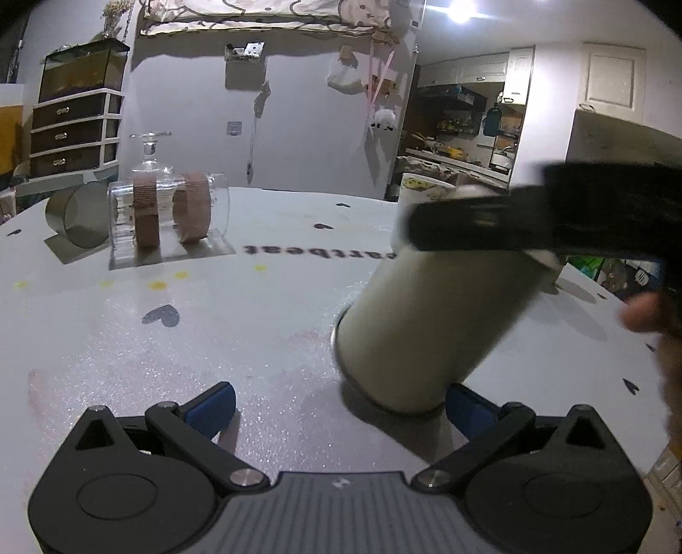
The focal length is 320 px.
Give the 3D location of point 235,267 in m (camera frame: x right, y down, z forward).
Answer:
(-0.100, -0.041, 0.289)

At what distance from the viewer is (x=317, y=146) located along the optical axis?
3.754 ft

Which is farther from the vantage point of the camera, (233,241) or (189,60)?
(189,60)

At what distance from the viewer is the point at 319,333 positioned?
0.22 metres

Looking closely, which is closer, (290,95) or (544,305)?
(544,305)

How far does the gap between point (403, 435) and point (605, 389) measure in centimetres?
22.1

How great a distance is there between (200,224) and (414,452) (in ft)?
0.95

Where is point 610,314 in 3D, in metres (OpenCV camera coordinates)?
(0.448, 0.006, 0.388)

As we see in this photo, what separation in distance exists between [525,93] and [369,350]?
2420 mm

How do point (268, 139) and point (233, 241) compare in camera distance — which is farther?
point (268, 139)

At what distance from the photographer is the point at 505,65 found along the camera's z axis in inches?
65.90

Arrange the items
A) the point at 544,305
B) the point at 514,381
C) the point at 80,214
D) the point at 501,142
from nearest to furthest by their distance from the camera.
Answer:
1. the point at 514,381
2. the point at 80,214
3. the point at 544,305
4. the point at 501,142

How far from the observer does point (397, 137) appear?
47.06 inches

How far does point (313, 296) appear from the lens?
0.27 m

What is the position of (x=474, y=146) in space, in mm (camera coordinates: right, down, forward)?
(1372, -1684, 2738)

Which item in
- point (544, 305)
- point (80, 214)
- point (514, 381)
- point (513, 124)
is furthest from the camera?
point (513, 124)

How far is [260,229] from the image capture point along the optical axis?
397 mm

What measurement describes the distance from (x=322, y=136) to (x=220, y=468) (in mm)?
1289

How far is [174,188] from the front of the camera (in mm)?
273

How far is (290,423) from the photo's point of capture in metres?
0.15

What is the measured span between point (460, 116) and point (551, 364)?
3603 millimetres

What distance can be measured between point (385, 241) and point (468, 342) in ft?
1.09

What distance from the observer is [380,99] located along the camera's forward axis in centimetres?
107.6
